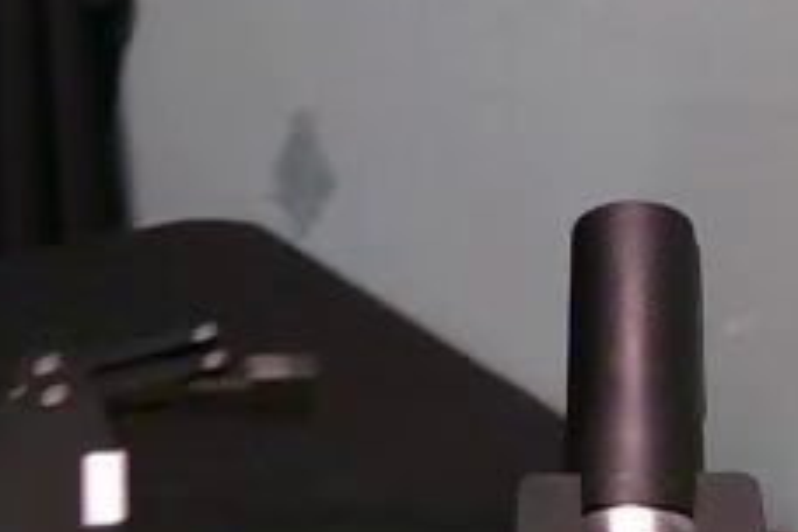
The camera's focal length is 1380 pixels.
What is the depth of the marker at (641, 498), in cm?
16.0
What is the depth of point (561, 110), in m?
0.611
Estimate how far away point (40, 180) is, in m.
0.889
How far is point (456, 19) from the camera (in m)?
0.660
